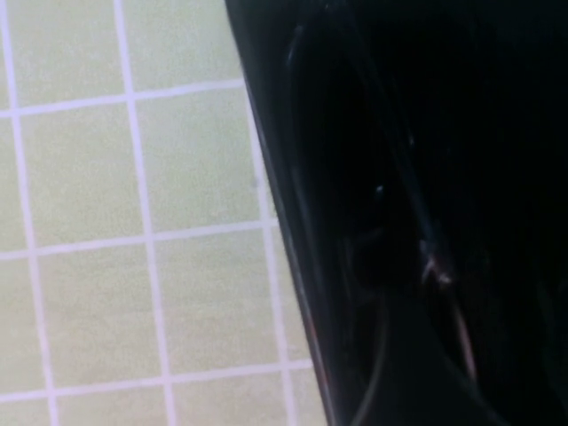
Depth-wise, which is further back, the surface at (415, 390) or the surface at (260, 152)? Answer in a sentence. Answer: The surface at (260, 152) is deeper.
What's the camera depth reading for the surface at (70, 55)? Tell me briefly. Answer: Depth: 18.1 centimetres.
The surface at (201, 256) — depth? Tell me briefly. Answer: Depth: 17.9 centimetres.
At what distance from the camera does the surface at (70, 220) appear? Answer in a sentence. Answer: The surface at (70, 220) sits about 18.1 centimetres away.
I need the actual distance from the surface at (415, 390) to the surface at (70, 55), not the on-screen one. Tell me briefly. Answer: Best guess: 16.0 centimetres.
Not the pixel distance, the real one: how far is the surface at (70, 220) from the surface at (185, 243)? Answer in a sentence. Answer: It's about 3.9 centimetres.
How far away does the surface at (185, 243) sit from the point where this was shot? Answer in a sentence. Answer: The depth is 17.9 centimetres.
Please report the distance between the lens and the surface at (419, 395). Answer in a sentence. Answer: Its depth is about 7.1 centimetres.
